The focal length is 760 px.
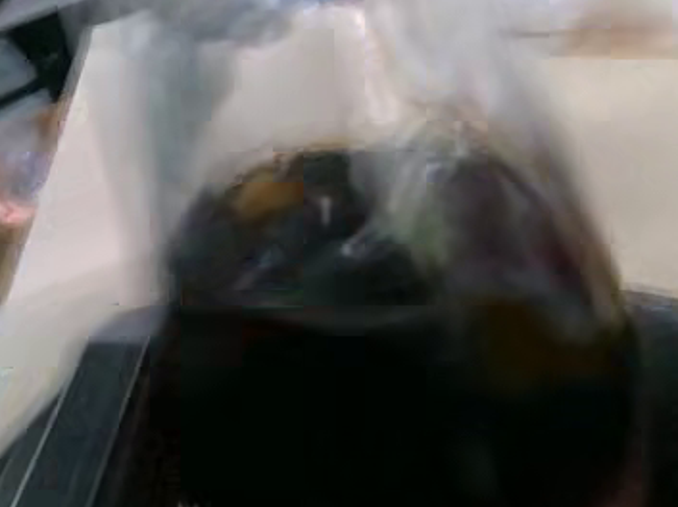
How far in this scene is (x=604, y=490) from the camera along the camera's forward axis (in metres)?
0.069

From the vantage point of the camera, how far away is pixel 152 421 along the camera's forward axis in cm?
6.9

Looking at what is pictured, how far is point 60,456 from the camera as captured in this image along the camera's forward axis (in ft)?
0.201

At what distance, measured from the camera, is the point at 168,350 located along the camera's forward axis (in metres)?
0.073

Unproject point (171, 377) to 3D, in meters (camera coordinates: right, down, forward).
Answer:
(-0.016, 0.012, 0.073)

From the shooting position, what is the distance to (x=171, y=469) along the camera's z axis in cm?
7.3

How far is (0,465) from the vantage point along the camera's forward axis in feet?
0.200

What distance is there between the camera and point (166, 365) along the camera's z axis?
0.240ft

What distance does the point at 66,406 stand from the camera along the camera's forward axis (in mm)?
66

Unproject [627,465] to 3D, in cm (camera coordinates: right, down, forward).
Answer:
(2.6, 2.0, 7.1)

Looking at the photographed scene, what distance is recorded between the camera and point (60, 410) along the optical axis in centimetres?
6.6

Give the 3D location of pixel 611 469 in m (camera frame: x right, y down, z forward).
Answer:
(0.025, 0.020, 0.069)
